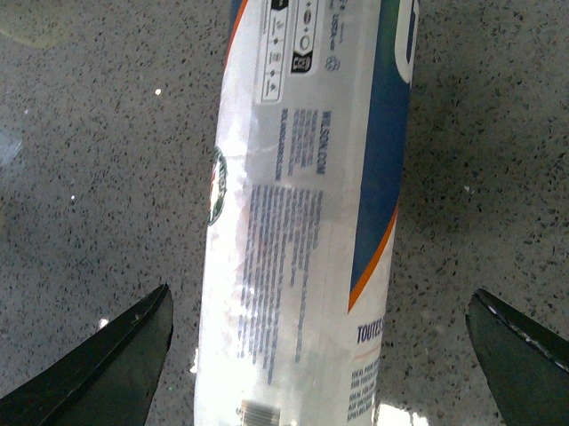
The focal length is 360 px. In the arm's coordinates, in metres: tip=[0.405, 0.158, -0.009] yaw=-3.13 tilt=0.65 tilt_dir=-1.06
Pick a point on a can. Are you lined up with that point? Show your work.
Can: at (302, 223)
Spot straight below the gripper: (323, 289)
Gap right in the picture ≈ -0.006 m
Gap up in the picture ≈ 0.021 m
Picture right, in the arm's axes = (cos(yaw), sin(yaw)) = (cos(-3.13), sin(-3.13)) = (-1.000, -0.012)
Picture up, in the arm's axes = (-sin(yaw), cos(yaw)) = (0.012, -1.000)
Move = gap right × picture right + gap up × picture up = -0.006 × (-1.000, -0.012) + 0.021 × (0.012, -1.000) = (0.006, -0.021) m
New position = tip + move = (0.405, 0.158) + (0.006, -0.021) = (0.411, 0.137) m
Distance to move = √(0.006² + (-0.021)²) = 0.022 m
Lined up (within 0.02 m)? 0.022 ≥ 0.02, so no
